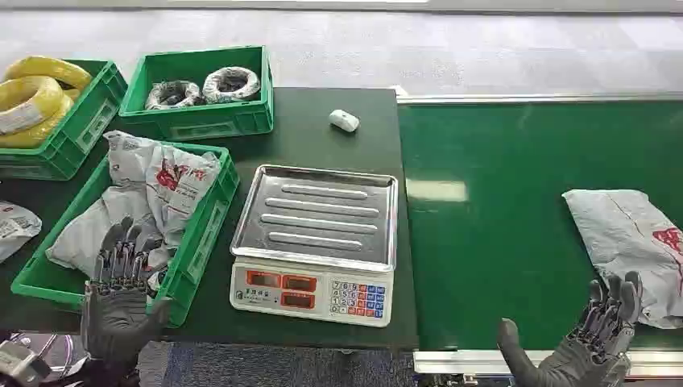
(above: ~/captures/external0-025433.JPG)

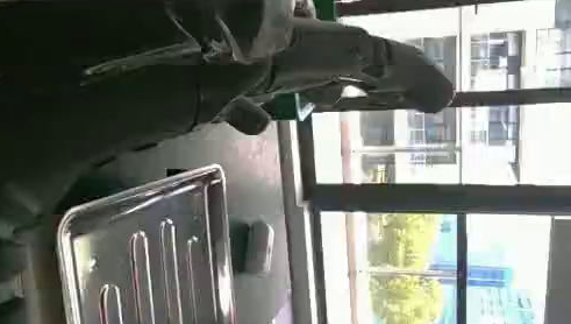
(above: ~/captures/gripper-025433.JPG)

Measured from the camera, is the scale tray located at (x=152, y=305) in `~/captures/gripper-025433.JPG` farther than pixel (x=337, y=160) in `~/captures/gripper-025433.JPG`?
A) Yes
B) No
B
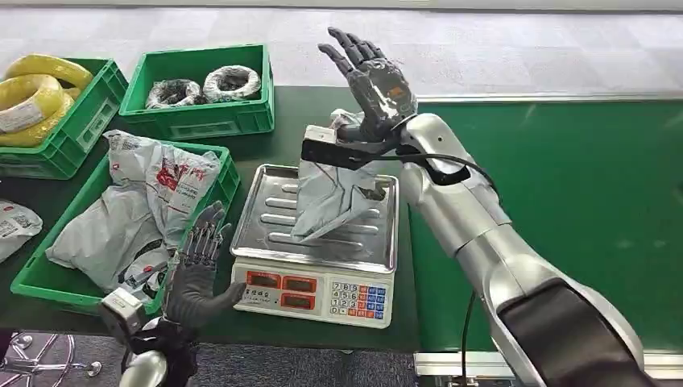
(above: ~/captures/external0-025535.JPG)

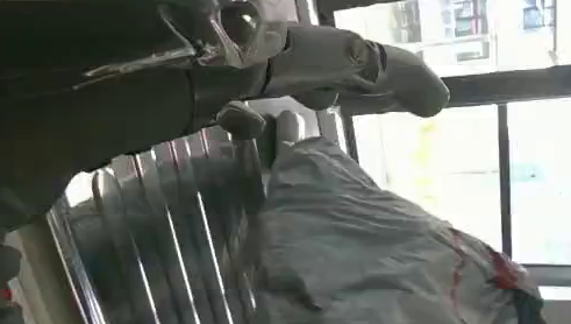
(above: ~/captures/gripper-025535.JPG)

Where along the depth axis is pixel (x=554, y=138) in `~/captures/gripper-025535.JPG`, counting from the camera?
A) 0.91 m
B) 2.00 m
B
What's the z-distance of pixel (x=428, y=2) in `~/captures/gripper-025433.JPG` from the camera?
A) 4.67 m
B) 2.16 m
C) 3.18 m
B
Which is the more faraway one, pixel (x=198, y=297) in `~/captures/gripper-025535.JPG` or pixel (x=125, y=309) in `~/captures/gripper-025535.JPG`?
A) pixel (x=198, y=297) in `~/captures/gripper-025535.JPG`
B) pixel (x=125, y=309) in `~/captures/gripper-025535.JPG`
A
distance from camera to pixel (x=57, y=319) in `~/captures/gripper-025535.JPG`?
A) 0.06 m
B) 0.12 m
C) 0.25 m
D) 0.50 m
C
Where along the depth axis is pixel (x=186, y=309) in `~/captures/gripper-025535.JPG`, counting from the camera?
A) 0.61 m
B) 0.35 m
B
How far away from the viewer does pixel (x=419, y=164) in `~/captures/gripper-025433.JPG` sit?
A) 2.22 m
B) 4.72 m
A
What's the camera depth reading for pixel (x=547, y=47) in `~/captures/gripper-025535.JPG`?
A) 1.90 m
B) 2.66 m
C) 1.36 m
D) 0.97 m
A
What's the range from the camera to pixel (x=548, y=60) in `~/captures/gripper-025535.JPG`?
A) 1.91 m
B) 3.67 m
A
